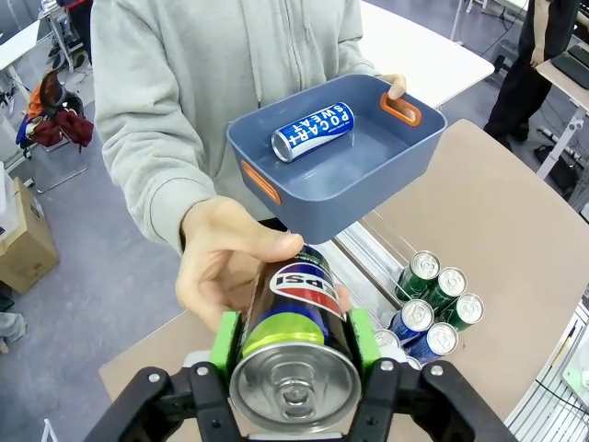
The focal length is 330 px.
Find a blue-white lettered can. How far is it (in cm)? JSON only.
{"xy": [313, 130], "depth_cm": 48.1}
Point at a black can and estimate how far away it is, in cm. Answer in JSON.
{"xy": [298, 372], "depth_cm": 10.6}
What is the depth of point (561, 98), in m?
2.49
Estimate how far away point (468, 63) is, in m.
1.10
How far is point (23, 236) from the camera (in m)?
1.36
